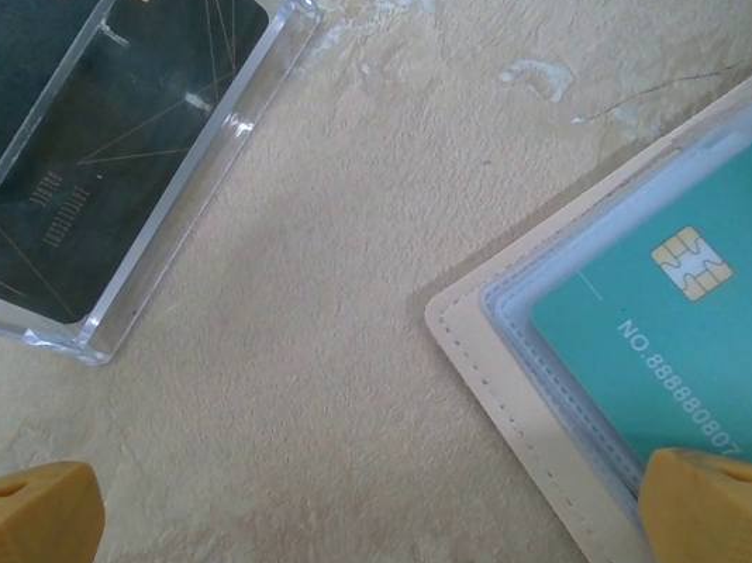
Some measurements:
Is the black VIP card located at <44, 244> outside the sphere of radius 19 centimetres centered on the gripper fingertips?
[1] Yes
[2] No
[2] No
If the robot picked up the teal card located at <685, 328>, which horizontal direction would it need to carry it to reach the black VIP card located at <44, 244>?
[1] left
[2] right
[1] left
